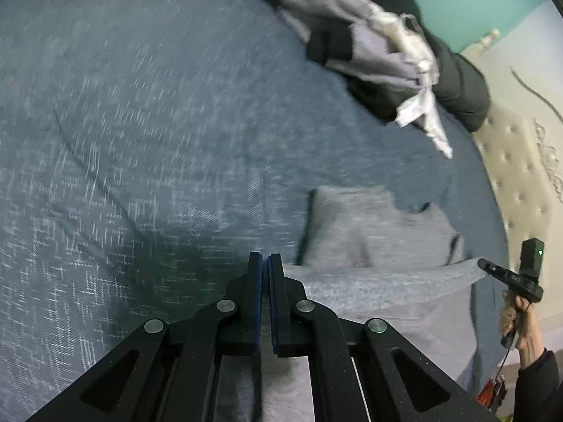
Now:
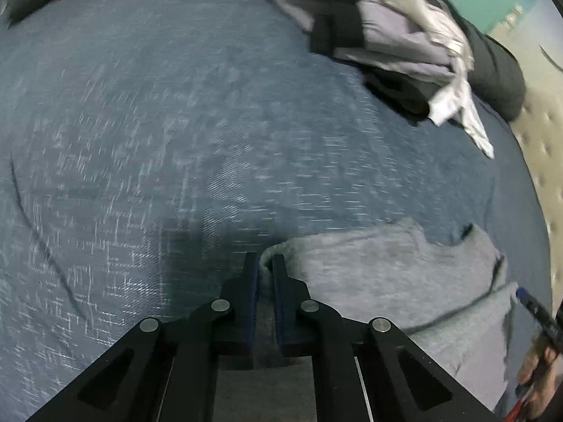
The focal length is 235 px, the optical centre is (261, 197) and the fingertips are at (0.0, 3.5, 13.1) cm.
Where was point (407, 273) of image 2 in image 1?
[382, 222]
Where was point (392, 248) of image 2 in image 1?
[370, 202]
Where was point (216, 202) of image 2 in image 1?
[255, 157]
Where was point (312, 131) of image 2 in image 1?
[313, 120]
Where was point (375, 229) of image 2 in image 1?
[358, 189]
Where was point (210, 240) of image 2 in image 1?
[253, 181]
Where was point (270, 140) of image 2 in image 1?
[287, 122]
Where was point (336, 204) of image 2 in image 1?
[330, 170]
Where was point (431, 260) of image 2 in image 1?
[398, 222]
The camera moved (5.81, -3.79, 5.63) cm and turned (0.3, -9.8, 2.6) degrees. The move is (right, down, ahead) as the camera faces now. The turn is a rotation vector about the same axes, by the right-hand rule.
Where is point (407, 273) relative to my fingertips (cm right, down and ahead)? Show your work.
Match in image 1: (382, 222)
Lens distortion: too large to triangulate
Estimated depth ≈ 15.4 cm
Right of the camera ≈ 11.6 cm
Down from the camera ≈ 6.1 cm
Offset = (right, down, depth) - fingertips = (11.6, 6.1, 15.4) - (0.0, 3.5, 13.1) = (11.6, 2.6, 2.3) cm
Is that point where the fingertips would close? no
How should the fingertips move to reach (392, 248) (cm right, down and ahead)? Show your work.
Match in image 1: (370, 202)
Lens distortion: too large to triangulate
Estimated depth ≈ 15.8 cm
Right of the camera ≈ 10.1 cm
Down from the camera ≈ 3.9 cm
Offset = (right, down, depth) - fingertips = (10.1, 3.9, 15.8) - (0.0, 3.5, 13.1) = (10.1, 0.4, 2.7) cm
Is that point where the fingertips would close? no
